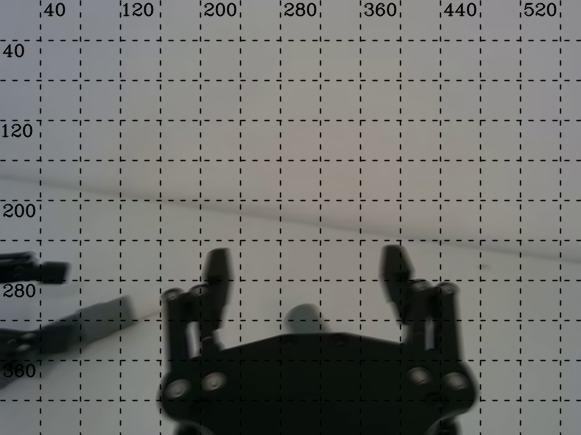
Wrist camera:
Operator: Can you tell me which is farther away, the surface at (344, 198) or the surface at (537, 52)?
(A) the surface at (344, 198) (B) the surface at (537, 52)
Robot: (A)
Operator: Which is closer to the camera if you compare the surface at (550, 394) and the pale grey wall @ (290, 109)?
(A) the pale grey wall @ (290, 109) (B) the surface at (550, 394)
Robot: (B)
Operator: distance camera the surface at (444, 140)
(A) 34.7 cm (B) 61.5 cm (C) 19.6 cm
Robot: (A)
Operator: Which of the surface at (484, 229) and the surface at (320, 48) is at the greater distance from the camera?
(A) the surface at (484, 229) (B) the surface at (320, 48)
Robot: (A)
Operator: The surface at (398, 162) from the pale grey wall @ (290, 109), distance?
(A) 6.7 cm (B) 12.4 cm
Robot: (B)
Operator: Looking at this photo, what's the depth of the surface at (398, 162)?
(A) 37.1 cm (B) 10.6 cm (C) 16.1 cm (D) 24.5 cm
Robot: (A)
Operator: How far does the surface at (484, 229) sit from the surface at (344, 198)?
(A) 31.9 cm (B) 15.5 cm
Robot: (B)
